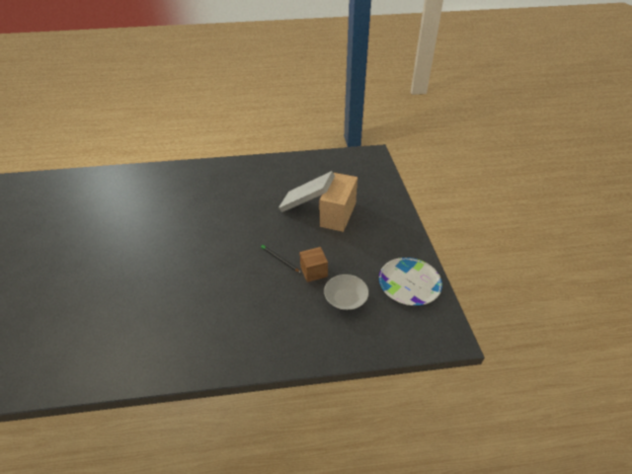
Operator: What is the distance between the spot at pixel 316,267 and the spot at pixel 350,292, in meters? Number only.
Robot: 0.091
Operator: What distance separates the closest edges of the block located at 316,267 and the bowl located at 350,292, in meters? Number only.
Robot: 0.027
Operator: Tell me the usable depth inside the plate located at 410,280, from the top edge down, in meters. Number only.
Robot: 0.009
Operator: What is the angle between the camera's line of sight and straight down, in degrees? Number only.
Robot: 46
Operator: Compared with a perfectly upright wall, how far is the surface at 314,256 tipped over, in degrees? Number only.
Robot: 90
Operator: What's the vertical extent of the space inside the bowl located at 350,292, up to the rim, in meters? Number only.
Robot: 0.020
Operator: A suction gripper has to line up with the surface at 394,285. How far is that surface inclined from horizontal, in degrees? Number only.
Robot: 0
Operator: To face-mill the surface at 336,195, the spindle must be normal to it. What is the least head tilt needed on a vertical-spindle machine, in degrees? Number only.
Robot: 0
